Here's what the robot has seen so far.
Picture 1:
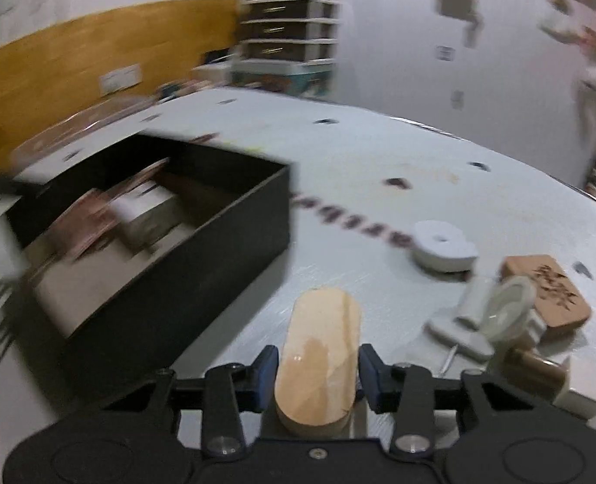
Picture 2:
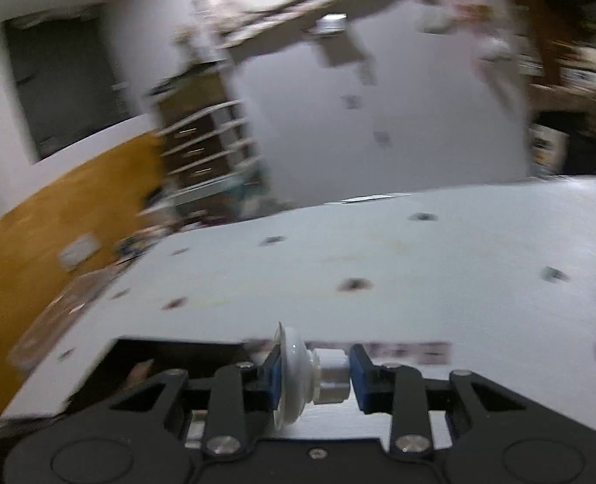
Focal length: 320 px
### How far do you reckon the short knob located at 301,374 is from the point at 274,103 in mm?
1306 mm

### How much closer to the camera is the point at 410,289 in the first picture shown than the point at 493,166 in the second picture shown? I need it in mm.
824 mm

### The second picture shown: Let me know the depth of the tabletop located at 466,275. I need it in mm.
314 mm

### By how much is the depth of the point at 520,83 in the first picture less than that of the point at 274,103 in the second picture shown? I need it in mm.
418 mm

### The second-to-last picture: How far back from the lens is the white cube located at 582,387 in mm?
123 mm

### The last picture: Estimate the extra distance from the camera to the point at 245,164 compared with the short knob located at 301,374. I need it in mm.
1175 mm

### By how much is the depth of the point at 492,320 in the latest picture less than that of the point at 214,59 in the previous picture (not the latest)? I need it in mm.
1052 mm

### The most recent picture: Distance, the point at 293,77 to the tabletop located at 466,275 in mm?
1124 mm

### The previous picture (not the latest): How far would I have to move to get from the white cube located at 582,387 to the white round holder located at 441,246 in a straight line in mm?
151 mm

